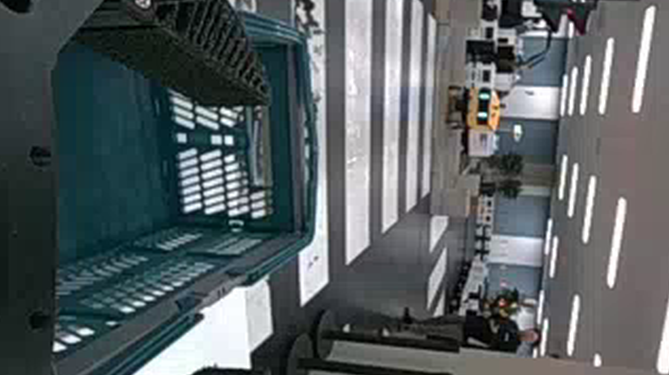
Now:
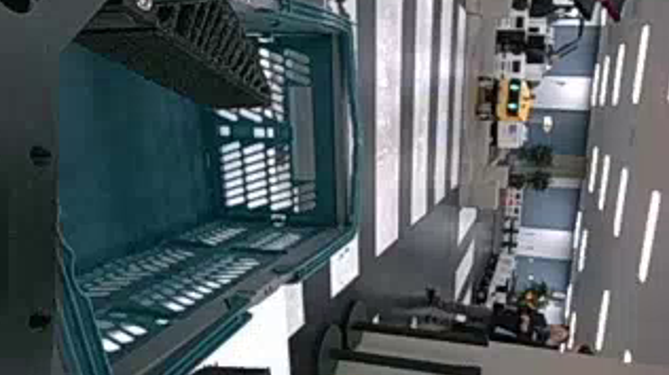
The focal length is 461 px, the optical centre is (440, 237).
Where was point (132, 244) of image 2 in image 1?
[85, 249]
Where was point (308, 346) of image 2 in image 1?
[276, 355]
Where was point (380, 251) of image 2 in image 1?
[350, 259]
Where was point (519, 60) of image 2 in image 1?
[489, 70]
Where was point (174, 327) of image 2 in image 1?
[123, 328]
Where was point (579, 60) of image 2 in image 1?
[547, 71]
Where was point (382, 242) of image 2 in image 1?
[352, 250]
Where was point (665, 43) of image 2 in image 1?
[629, 56]
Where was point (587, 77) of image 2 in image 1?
[555, 87]
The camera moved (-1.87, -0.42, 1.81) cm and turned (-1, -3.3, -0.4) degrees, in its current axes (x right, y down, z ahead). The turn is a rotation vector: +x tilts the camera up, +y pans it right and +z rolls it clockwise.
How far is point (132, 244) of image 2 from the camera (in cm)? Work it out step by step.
In image 1: (85, 249)
Lens distortion: small
Without the rotation = (85, 249) rotated by (1, 3.3, 0.4) degrees = (126, 238)
Parallax in x = 126 - 132 = -6 px, too small to triangulate
Depth by eye ≈ 38.3 cm
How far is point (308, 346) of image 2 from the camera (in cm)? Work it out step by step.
In image 1: (276, 355)
Lens distortion: small
Without the rotation = (276, 355) rotated by (1, 3.3, 0.4) degrees = (305, 343)
Parallax in x = 305 - 308 = -3 px, too small to triangulate
Depth by eye ≈ 239.6 cm
